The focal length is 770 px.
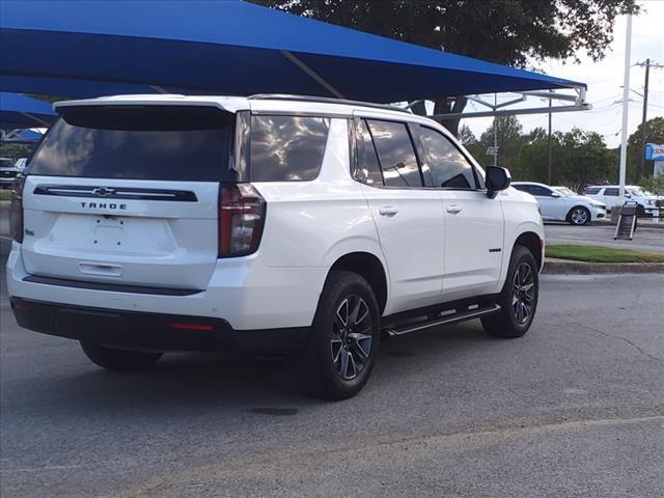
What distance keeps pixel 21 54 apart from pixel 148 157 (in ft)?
30.8

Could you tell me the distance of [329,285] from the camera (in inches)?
199

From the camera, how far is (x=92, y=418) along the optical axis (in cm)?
502

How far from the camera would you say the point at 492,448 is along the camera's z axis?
4.50m

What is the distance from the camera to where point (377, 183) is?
5668mm

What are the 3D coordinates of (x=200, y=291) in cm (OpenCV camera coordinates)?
(-77, 25, 452)

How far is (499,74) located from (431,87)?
7.72 feet

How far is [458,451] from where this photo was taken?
4445 millimetres

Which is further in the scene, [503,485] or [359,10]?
[359,10]

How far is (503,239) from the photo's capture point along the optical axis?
23.3 ft

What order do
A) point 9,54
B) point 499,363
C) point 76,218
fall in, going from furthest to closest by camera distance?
point 9,54, point 499,363, point 76,218

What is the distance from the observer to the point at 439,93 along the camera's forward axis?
604 inches

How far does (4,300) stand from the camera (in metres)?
9.75

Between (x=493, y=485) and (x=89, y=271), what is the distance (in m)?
2.72

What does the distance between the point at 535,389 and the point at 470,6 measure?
46.9 ft

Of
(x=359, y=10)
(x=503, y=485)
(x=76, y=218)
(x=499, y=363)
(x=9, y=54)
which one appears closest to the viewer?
(x=503, y=485)

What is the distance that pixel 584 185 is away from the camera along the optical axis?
6456cm

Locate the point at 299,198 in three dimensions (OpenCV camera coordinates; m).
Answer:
(-0.21, -0.32, 4.86)

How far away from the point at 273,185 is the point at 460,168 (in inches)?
101

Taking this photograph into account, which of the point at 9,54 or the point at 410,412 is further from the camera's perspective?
the point at 9,54

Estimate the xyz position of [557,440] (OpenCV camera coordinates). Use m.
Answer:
(1.37, 1.16, 4.65)

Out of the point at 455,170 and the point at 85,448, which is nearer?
the point at 85,448

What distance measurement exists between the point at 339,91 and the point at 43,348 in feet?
32.4
